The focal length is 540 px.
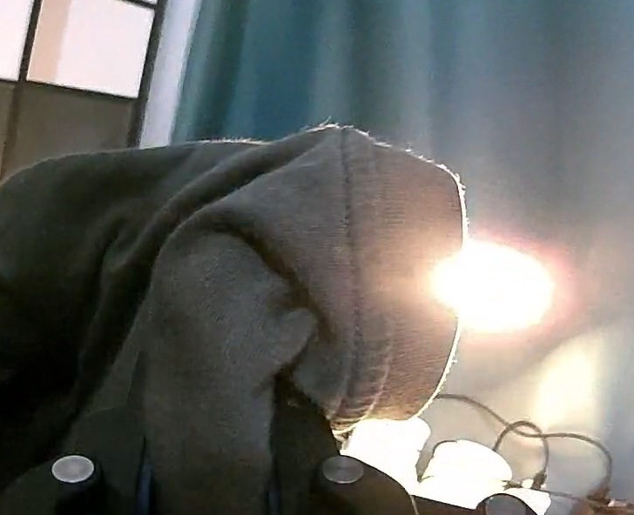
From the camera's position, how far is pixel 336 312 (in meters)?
0.095

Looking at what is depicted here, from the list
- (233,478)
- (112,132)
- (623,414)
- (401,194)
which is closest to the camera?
(233,478)

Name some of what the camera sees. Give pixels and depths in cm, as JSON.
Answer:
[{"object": "lamp", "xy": [489, 288], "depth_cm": 55.6}]

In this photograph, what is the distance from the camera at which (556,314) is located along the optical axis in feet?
1.698

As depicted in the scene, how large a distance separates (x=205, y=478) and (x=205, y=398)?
1.3 centimetres

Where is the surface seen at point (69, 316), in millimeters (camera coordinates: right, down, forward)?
(-57, 14, 115)

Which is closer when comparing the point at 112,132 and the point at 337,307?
the point at 337,307

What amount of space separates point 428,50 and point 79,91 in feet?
1.342

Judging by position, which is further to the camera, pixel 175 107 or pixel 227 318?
pixel 175 107

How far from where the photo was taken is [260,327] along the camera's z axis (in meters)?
0.091

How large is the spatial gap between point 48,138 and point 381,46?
40.3 centimetres

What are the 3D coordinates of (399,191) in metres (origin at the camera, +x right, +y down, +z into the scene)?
(0.016, -0.012, 0.103)

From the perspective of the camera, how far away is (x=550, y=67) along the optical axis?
49.5cm

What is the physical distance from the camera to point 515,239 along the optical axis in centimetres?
53.6

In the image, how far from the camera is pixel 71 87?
56.1 cm

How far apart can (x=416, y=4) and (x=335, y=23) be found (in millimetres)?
113

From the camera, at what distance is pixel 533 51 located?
0.502 meters

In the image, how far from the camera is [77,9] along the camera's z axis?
0.531 meters
